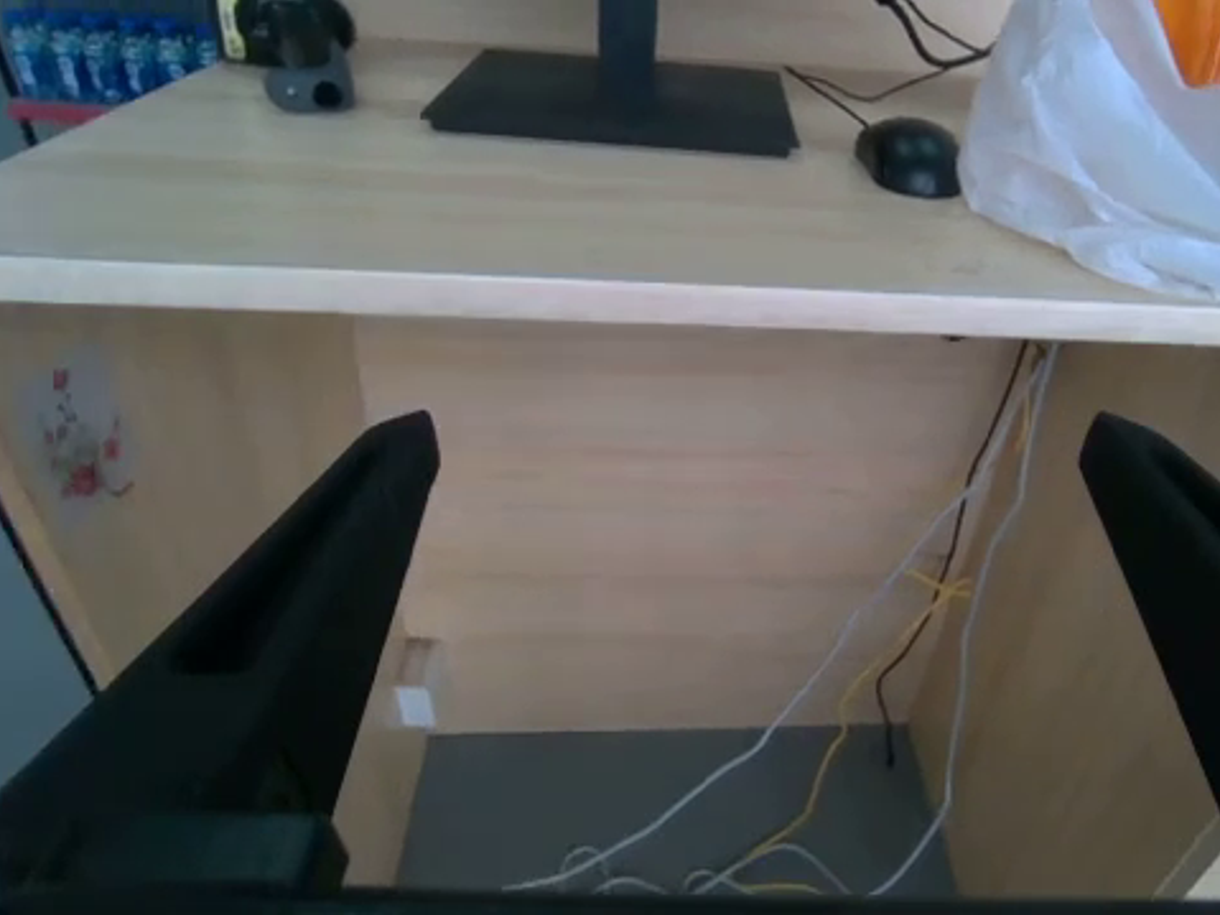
First claim: the black mouse is nearer the camera than the bottle near (103,70). Second claim: the bottle near (103,70) is nearer the camera than the black mouse. Which is true, the second claim or the first claim? The first claim
From the camera's viewpoint, on which side of the black mouse is the bottle near (103,70) not located: left or right? Right
Does reaching the bottle near (103,70) with the camera take a longer move than reaching the black mouse? Yes
Mirror the photo across its vertical centre line. From the bottle near (103,70), which way is the black mouse now, left or right? Left
